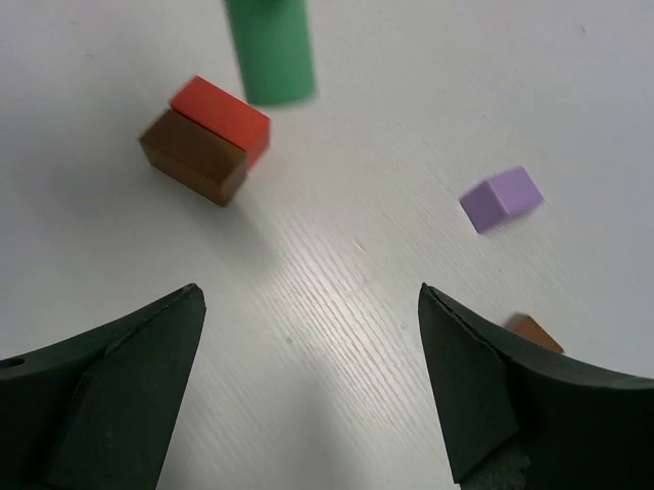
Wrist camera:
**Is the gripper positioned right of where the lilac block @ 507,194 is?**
No.

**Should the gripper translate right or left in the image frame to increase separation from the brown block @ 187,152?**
right

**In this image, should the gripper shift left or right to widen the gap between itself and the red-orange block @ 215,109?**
right

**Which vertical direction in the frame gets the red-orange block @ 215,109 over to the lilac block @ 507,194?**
down

